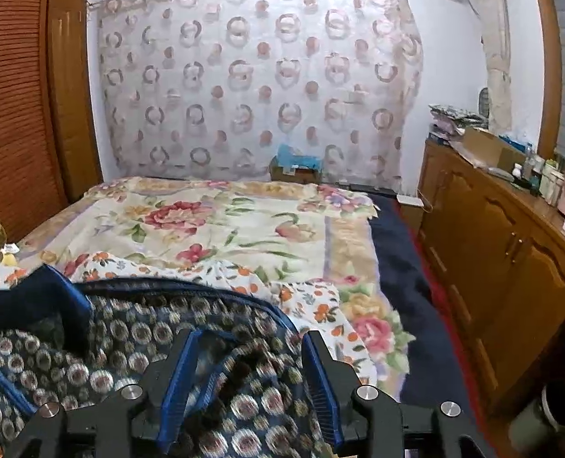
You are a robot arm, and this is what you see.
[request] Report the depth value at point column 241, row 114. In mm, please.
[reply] 1794 mm.
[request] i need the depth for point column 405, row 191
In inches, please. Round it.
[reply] 76 in.
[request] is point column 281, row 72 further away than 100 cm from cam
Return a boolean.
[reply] True
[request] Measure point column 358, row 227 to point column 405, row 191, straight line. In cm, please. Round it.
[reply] 114 cm.
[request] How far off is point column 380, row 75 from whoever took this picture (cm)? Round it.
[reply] 156 cm.
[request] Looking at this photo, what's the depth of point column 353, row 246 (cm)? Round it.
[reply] 90 cm.
